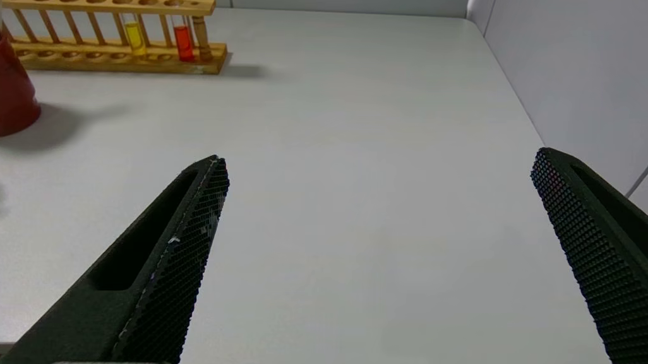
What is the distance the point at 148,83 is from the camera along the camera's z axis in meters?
0.527

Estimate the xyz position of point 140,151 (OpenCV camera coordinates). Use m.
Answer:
(-0.189, -0.031, 0.435)

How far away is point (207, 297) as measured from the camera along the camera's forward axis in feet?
1.026

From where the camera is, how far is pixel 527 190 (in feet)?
1.321

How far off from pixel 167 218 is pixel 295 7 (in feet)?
2.195

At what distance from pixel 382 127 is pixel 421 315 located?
23.6cm

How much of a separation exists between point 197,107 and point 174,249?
431 mm

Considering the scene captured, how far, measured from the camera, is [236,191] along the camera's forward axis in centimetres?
39.5

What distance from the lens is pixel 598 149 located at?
1.228 ft

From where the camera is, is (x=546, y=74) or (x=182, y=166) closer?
(x=182, y=166)

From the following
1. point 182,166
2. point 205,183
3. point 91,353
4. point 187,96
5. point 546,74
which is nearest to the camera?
point 91,353

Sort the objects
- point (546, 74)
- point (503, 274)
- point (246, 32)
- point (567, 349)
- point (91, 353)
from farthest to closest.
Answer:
point (246, 32) → point (546, 74) → point (503, 274) → point (567, 349) → point (91, 353)

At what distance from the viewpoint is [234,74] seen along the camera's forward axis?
548mm

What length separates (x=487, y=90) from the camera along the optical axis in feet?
1.773

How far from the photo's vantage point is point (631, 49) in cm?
33.3

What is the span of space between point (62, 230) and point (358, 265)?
0.828ft

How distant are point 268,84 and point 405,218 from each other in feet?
0.880

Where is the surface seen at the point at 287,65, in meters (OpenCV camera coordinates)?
(-0.049, -0.160, 0.568)

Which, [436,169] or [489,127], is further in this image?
[489,127]

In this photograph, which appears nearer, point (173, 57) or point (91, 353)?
point (91, 353)

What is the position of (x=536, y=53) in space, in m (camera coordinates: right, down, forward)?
(0.259, -0.156, 0.485)

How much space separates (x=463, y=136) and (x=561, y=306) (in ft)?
0.716

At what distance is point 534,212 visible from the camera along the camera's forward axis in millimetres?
381
